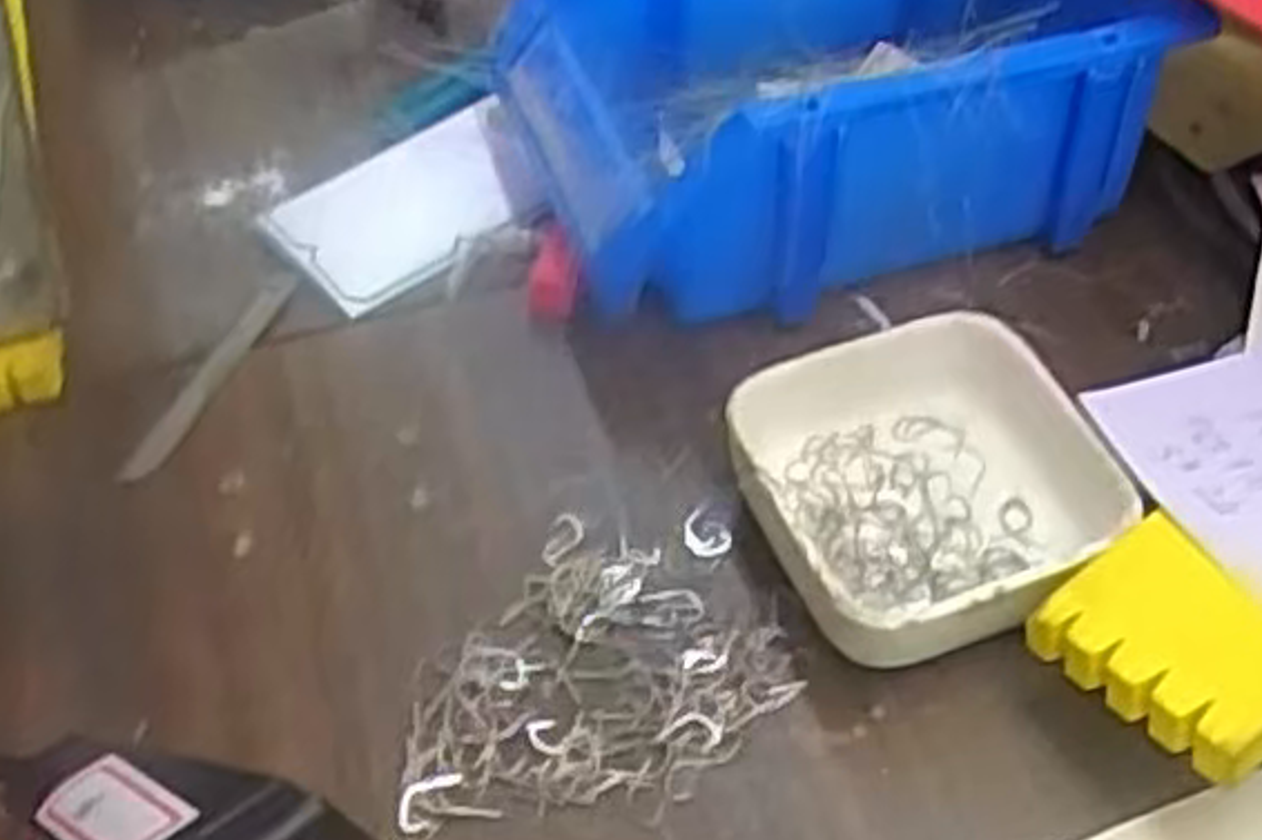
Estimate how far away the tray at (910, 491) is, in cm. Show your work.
Edge pixels: (854, 339), (1014, 628)
True size ≈ 8.1 cm
Apparent size = √((1014 − 854)² + (628 − 339)²) = 330 px
Focal length ≈ 1550 px
Distance = focal length × true size / apparent size = 1550 × 8.1 / 330 = 38.0 cm
